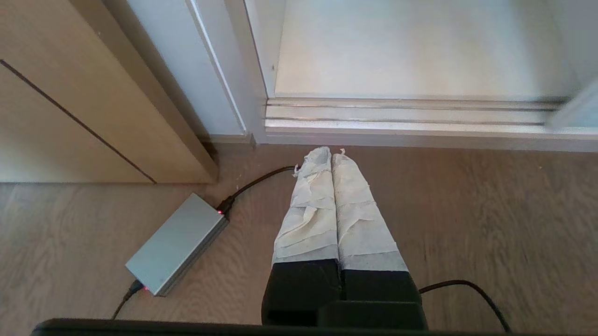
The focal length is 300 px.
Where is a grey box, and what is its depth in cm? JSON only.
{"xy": [159, 265], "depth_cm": 64.9}
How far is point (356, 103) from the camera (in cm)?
78.5
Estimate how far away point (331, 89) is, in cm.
80.2
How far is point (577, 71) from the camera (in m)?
0.778
